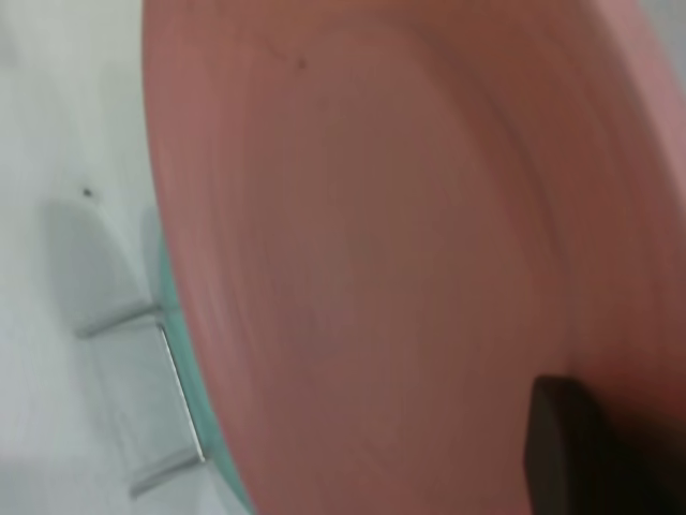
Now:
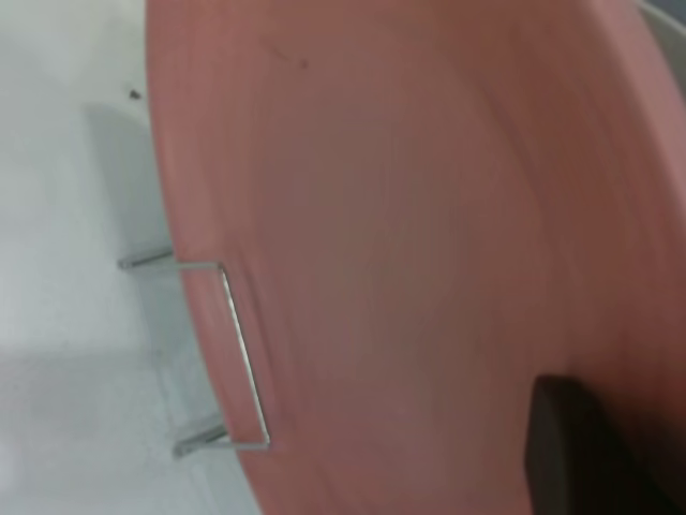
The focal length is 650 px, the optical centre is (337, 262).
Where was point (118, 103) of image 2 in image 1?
[72, 200]
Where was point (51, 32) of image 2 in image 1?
[13, 145]
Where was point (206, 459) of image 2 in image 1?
[159, 499]
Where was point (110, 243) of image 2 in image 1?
[69, 316]
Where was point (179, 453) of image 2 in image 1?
[135, 494]
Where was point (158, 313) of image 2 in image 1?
[112, 374]
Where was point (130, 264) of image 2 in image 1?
[86, 333]
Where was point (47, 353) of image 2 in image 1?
[17, 414]
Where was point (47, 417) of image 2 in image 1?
[19, 469]
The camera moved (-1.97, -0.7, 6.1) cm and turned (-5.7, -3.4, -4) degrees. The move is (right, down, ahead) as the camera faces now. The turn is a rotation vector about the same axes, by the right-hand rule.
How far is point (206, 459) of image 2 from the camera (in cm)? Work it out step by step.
In image 1: (159, 499)
Lens distortion: small
Without the rotation = (159, 499) rotated by (5.7, 3.4, 4) degrees = (191, 414)
Disparity in y = 414 - 459 = -45 px
Pixels from centre = 414 - 262 = 152 px
Depth = (focal length × move down - pixels from centre × move ahead) / disparity = (650 × (-0.7) - 152 × 6.1) / (-45) = (-455 - 927.2) / (-45) = -1382.2 / (-45) = 30.7 cm
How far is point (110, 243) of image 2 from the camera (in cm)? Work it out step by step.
In image 1: (69, 316)
Lens distortion: small
Without the rotation = (69, 316) rotated by (5.7, 3.4, 4) degrees = (113, 234)
Disparity in y = 234 - 243 = -9 px, too small to triangulate
Estimated depth ≈ 28.9 cm
